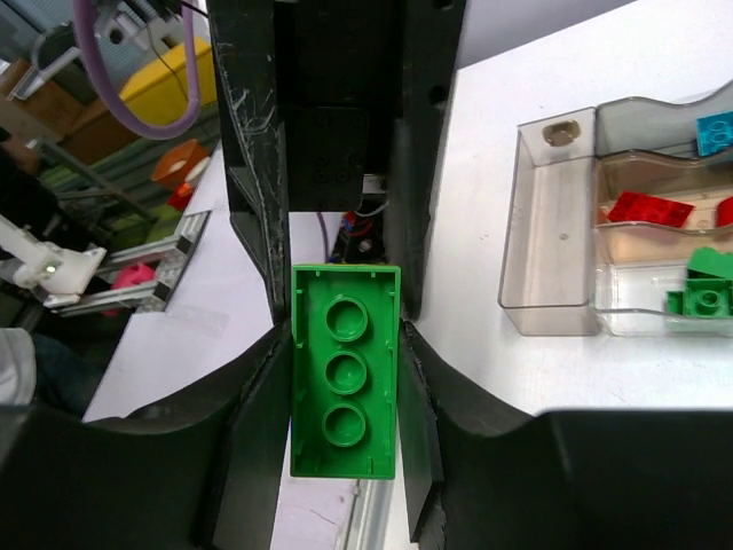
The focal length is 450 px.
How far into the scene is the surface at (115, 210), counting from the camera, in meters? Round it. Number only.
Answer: 3.35
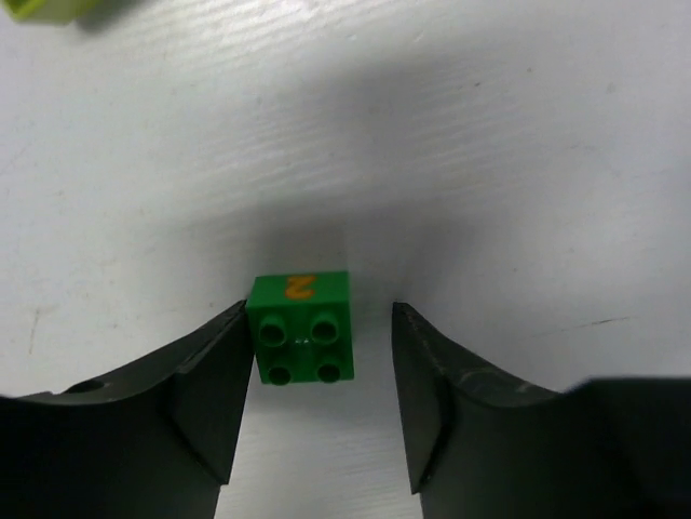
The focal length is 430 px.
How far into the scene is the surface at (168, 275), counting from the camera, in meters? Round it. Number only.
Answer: 0.14
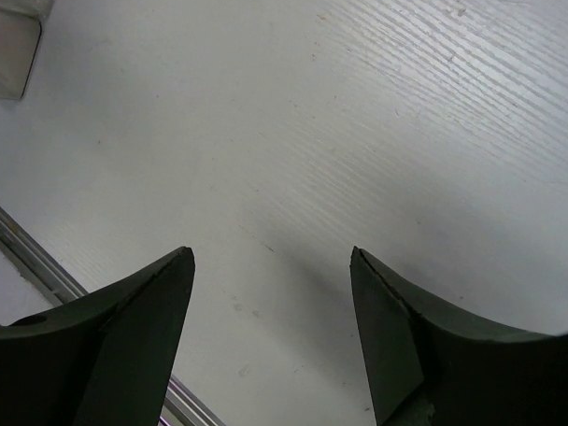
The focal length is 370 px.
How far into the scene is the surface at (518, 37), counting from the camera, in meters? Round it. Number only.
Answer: 0.18
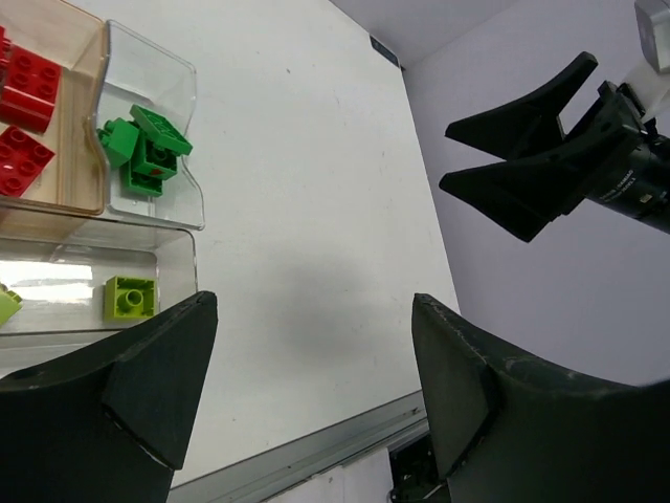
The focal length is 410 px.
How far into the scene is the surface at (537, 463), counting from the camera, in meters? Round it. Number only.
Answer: 0.06
